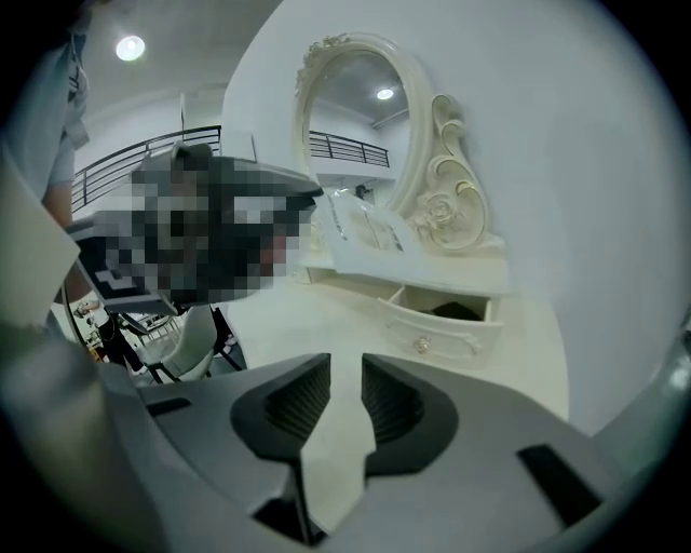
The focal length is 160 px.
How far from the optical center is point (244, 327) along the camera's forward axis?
0.38 meters

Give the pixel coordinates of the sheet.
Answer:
(367, 231)

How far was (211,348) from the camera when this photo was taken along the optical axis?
65.6cm

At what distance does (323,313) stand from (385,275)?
18.0 cm

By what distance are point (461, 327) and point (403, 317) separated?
7.4 centimetres

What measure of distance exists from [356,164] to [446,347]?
5.51 meters

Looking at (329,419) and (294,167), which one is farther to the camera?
(294,167)

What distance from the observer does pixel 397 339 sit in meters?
0.22

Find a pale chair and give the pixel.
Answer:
(188,336)

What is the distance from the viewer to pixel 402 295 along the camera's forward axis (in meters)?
0.26

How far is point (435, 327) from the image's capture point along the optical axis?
0.17m

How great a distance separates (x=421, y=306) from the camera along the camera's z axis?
277mm

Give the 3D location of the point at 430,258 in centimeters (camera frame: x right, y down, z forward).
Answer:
(18.3, -2.7, 32.3)

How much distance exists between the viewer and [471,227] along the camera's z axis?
0.832 ft

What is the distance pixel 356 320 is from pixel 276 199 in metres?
0.28

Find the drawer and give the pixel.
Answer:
(443, 314)

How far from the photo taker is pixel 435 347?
0.17m

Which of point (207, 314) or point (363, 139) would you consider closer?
point (207, 314)

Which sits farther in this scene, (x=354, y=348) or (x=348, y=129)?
(x=348, y=129)

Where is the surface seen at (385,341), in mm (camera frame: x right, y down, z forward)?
(68, 117, 251)
